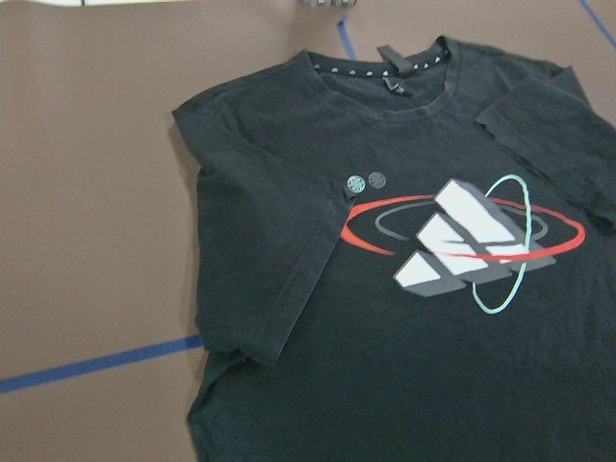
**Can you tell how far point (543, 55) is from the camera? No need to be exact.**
59 cm

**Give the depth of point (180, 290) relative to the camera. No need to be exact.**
37 cm

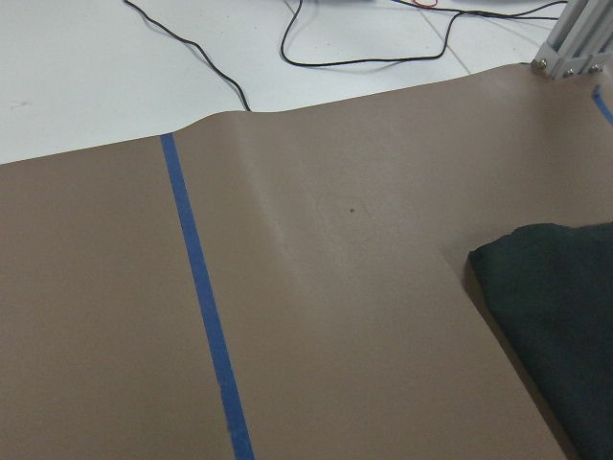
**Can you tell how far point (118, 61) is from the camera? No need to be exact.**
57 cm

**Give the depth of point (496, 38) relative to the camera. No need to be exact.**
66 cm

